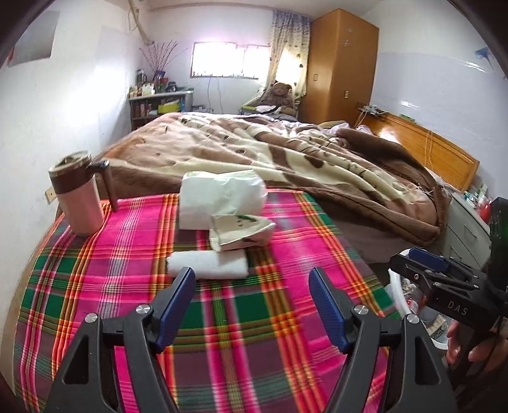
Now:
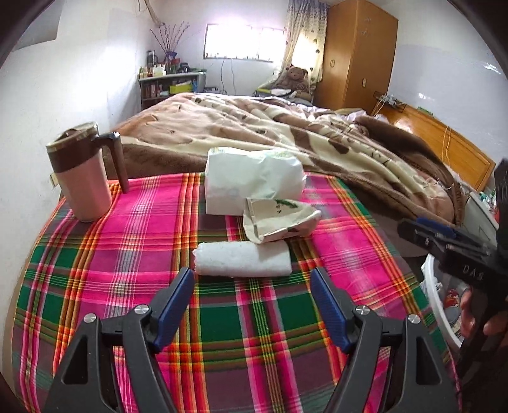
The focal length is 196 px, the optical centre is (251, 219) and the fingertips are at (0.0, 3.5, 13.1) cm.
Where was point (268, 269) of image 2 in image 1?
[227, 273]
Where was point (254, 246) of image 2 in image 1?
[215, 254]
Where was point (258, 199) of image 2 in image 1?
[222, 216]
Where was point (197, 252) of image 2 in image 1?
[170, 259]
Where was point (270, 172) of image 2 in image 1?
[232, 192]
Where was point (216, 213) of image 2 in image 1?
[188, 228]
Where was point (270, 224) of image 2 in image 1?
[232, 236]
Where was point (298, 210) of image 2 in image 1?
[257, 223]
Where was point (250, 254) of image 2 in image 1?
[212, 260]
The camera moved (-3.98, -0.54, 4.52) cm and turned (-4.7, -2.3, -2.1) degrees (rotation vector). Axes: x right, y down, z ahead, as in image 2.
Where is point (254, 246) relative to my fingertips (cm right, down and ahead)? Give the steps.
Same point in image 1: (215, 254)
Lens distortion: small
With the camera's turn undone = (215, 254) rotated by (4.7, 2.3, 2.1) degrees = (222, 236)
Disparity in x = 222 − 254 = -32 px
Pixels from centre = 222 − 251 = -29 px
Depth = (focal length × move right − pixels from centre × move ahead) ÷ disparity = (196 × (-3.98) − (-29) × 4.52) ÷ (-32) = (-780.08 − (-131.08)) ÷ (-32) = -649 ÷ (-32) = 20.3 cm
Right of the camera = (x − centre x) × depth ÷ focal length = (254 − 251) × 20.3 ÷ 196 = 0.3 cm
Down from the camera = (y − centre y) × depth ÷ focal length = (246 − 219) × 20.3 ÷ 196 = 2.8 cm
From the fingertips = (right, down, depth) − fingertips = (0.3, 2.8, 20.3) − (0.0, 3.5, 13.1) = (0.3, -0.7, 7.2) cm
Would closing now pinch that exact spot? no
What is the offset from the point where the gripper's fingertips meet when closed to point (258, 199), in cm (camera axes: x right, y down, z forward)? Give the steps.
Same point in image 1: (222, 216)
Lens distortion: small
With the camera's turn undone = (222, 216) rotated by (4.7, 2.3, 2.1) degrees = (230, 199)
Disparity in x = 230 − 258 = -28 px
Pixels from centre = 230 − 251 = -21 px
Depth = (focal length × move right − pixels from centre × move ahead) ÷ disparity = (196 × (-3.98) − (-21) × 4.52) ÷ (-28) = (-780.08 − (-94.92)) ÷ (-28) = -685.16 ÷ (-28) = 24.5 cm
Right of the camera = (x − centre x) × depth ÷ focal length = (258 − 251) × 24.5 ÷ 196 = 0.9 cm
Down from the camera = (y − centre y) × depth ÷ focal length = (199 − 219) × 24.5 ÷ 196 = -2.5 cm
From the fingertips = (right, down, depth) − fingertips = (0.9, -2.5, 24.5) − (0.0, 3.5, 13.1) = (0.9, -6.0, 11.4) cm
Would closing now pinch that exact spot? no
